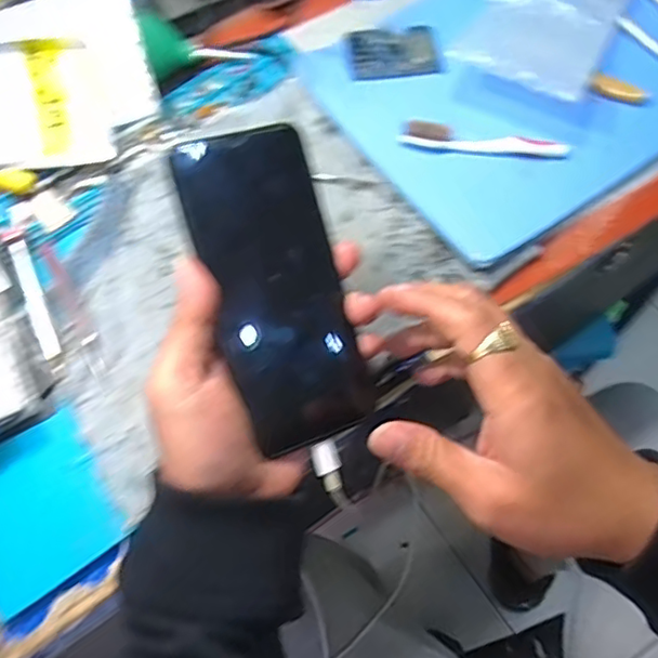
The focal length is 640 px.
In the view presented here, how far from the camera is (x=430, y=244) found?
1.316 ft

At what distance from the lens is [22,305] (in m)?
0.40

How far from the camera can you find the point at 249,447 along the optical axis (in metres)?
0.31

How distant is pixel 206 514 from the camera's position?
295mm

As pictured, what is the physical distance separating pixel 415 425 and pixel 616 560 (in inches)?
4.31

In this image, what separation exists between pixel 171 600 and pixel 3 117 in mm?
334

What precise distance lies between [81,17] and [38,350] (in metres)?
0.22

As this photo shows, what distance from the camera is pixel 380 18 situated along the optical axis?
48.4cm

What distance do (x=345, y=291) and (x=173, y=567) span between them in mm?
158

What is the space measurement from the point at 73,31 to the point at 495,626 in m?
1.00

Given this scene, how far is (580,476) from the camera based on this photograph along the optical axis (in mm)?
272

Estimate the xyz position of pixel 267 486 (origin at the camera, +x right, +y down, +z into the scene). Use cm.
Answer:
(-3.0, 7.7, 31.1)

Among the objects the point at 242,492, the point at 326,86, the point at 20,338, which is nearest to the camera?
the point at 242,492

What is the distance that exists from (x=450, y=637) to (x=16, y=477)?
2.766ft

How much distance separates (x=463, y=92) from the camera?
44.2 centimetres

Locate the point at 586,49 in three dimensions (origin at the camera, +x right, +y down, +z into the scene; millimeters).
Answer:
(174, -189, 432)

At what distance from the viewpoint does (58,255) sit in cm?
41.3

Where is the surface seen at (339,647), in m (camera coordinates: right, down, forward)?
(0.008, 0.261, 0.523)

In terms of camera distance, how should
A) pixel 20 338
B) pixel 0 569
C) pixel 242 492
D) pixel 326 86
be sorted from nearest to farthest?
pixel 242 492, pixel 0 569, pixel 20 338, pixel 326 86

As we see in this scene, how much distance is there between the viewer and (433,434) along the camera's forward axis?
0.974 feet

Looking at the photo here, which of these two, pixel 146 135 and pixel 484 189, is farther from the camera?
pixel 146 135

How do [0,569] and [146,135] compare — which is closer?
[0,569]
